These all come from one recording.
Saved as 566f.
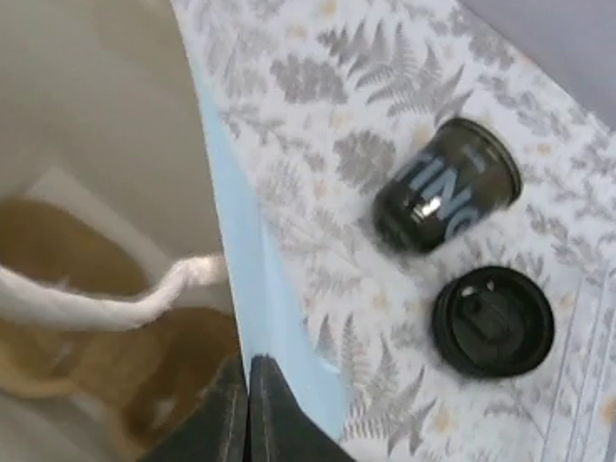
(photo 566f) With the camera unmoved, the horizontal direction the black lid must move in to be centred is left.
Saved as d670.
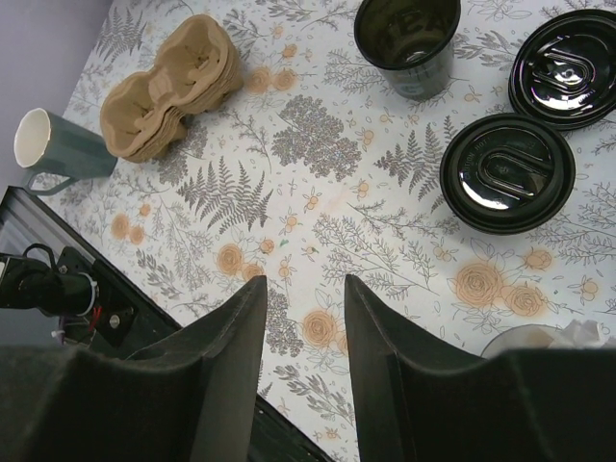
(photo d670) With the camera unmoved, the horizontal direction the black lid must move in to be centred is left.
